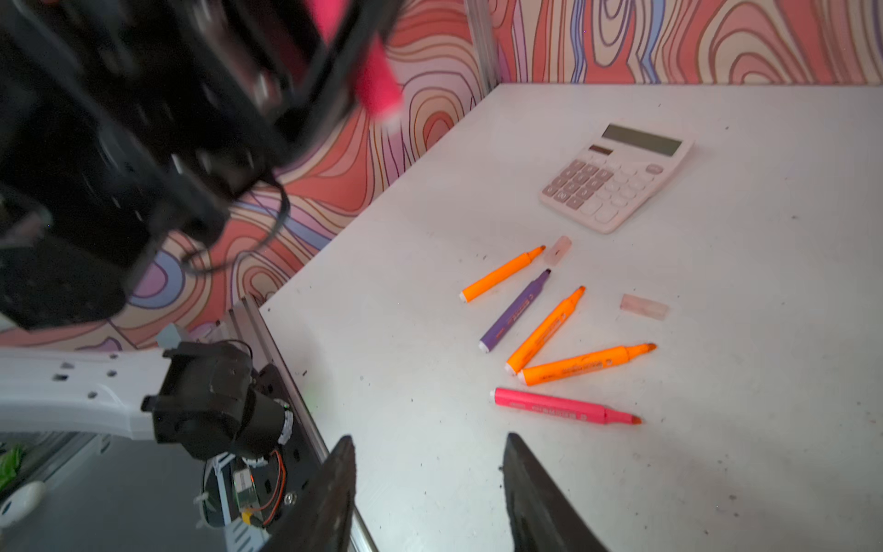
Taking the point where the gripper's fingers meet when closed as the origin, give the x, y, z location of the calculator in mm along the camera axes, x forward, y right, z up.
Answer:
299, 261, 183
